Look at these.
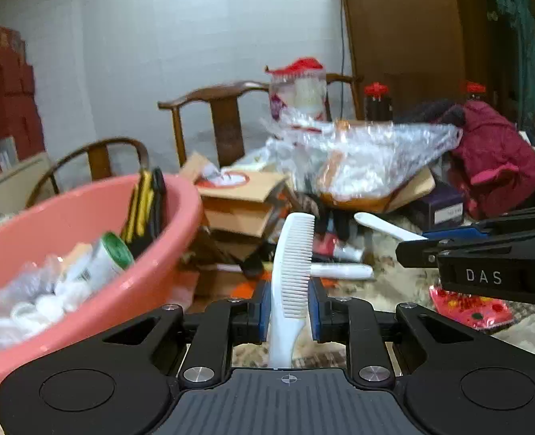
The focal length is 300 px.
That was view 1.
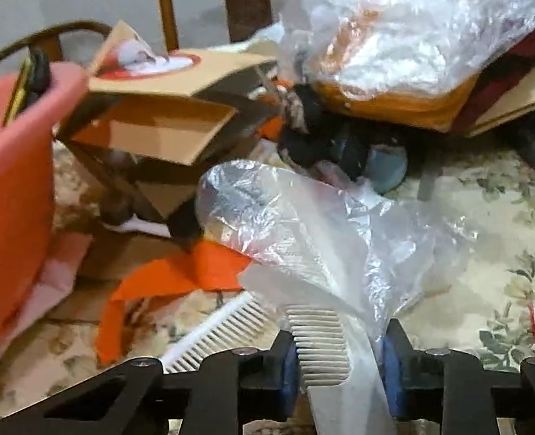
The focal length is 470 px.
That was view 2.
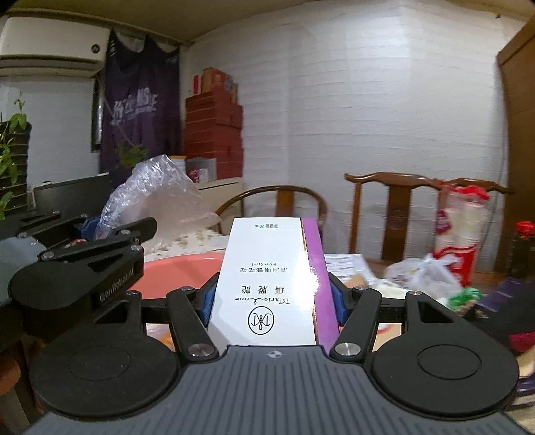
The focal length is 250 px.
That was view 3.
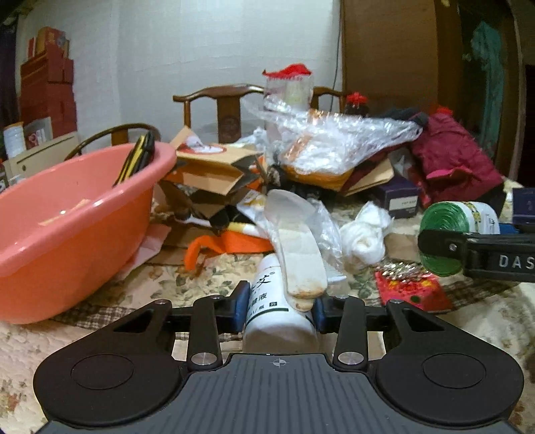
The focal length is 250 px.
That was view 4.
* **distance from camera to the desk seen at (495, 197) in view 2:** 244 mm
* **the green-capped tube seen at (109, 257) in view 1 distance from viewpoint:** 250 mm
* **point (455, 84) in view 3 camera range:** 1016 mm
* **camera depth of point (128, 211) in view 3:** 181 mm
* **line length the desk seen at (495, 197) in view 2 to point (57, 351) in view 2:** 250 mm
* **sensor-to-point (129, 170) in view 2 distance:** 260 mm
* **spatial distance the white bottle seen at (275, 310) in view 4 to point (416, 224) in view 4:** 274 mm
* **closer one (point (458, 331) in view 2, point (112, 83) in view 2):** point (458, 331) in view 2
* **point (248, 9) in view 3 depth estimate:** 1362 mm
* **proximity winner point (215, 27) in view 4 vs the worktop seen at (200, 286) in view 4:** the worktop seen at (200, 286) in view 4
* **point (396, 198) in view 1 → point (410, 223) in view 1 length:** 42 mm
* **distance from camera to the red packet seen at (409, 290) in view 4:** 200 mm
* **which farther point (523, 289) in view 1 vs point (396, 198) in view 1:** point (396, 198) in view 1
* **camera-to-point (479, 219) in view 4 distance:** 147 mm
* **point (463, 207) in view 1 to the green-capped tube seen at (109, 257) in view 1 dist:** 399 mm
